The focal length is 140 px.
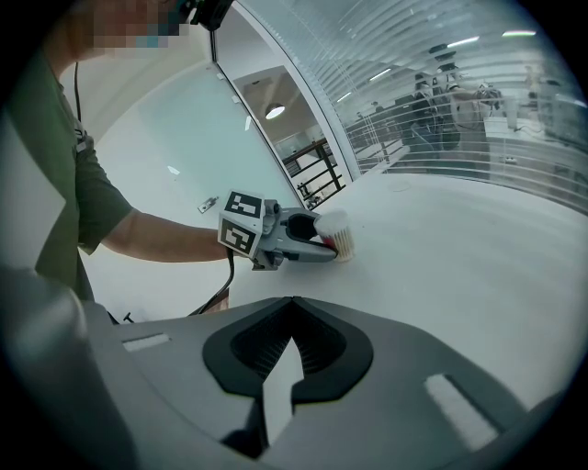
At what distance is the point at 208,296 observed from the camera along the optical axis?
4.634 ft

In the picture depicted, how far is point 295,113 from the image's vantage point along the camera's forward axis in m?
2.746

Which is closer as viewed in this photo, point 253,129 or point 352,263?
point 352,263

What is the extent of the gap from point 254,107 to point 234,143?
2.328 metres

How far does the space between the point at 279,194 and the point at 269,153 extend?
0.434 metres

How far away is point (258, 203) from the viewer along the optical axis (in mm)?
216

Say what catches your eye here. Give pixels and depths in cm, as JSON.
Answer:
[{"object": "container", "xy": [336, 234], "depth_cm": 20.8}]

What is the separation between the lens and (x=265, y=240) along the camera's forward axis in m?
0.207

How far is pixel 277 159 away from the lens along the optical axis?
133.7 cm

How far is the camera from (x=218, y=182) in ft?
3.814

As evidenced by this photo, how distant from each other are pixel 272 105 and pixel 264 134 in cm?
236.6

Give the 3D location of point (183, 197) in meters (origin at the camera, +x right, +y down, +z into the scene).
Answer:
(-1.043, -0.304, 1.065)

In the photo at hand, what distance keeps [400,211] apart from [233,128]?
1.497 m

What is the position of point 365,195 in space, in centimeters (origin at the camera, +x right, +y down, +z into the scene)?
(20.8, -10.5, 37.8)

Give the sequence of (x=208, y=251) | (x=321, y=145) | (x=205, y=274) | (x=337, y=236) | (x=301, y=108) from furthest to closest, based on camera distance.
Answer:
(x=301, y=108)
(x=321, y=145)
(x=205, y=274)
(x=208, y=251)
(x=337, y=236)

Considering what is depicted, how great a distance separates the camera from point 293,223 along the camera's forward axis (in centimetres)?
27.0

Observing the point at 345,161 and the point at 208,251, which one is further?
the point at 345,161

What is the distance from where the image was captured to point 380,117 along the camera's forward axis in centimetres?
31.2
